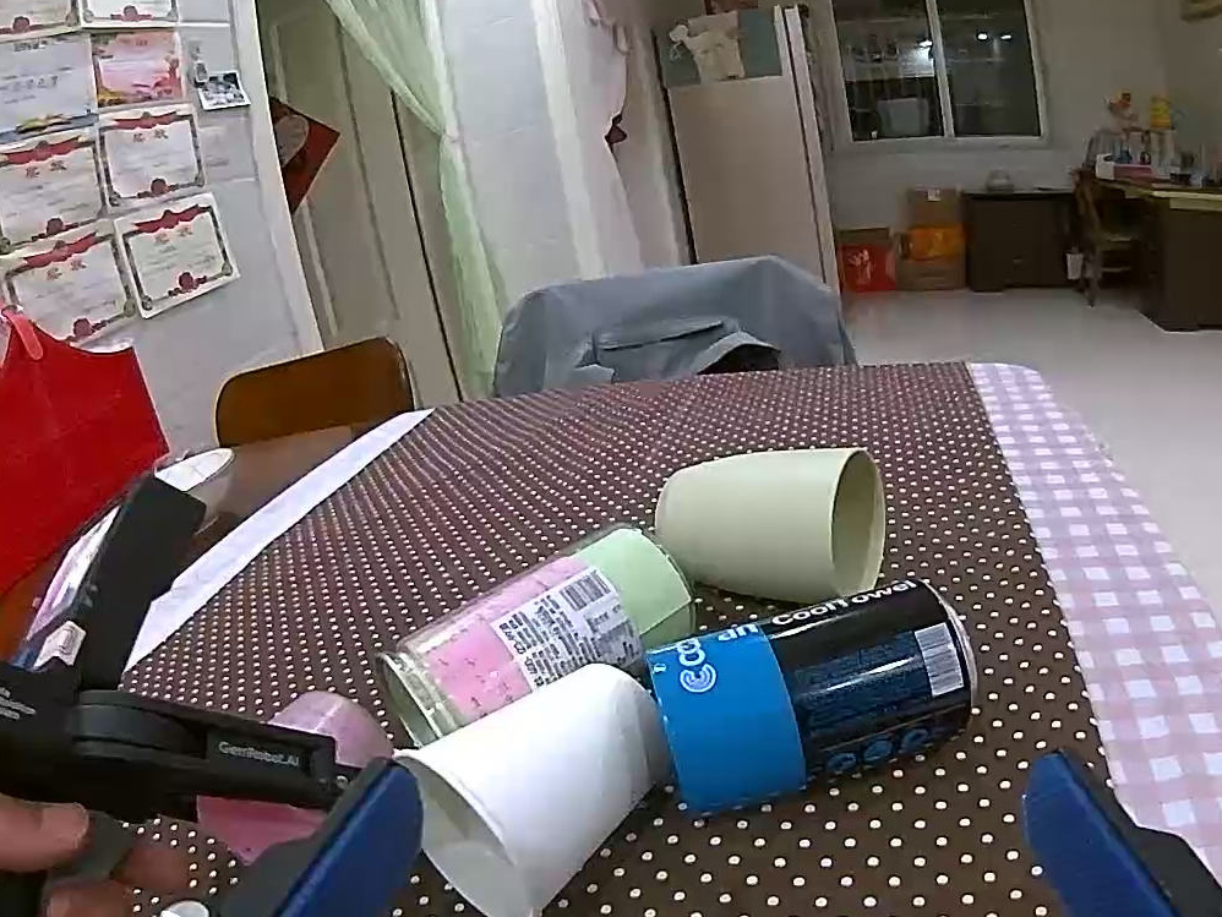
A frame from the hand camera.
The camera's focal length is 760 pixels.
Q: If a cover slid in from the right edge of the image, would the white paper cup located at (532, 787) be hidden after or before the plain pale green cup located at (790, 523)?
A: after
Q: In a mirror-image copy of the picture, is the plain pale green cup located at (790, 523) farther right than the white paper cup located at (532, 787)?
A: no
